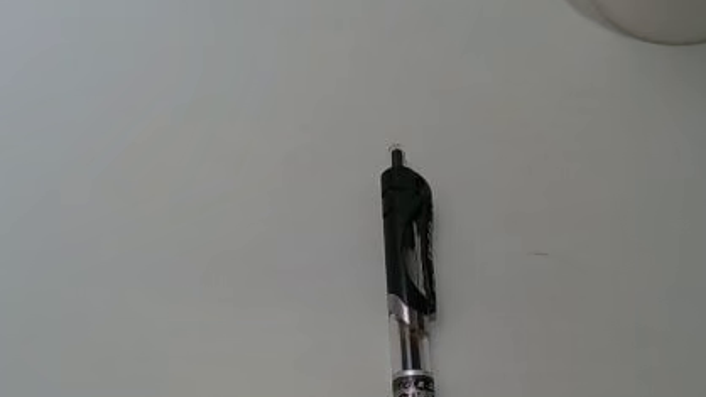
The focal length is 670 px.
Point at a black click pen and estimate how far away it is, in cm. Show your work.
Location: (406, 279)
Opposite edges: (389, 293), (434, 291)
Size in the image = sqrt((434 - 389)**2 + (293 - 291)**2) = 45 px
Real size ~ 1.3 cm
Distance = focal length * real size / size in the image = 670 * 1.3 / 45 = 19.4 cm
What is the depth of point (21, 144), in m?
0.228
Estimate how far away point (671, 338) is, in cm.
19.0
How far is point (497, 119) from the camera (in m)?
0.224
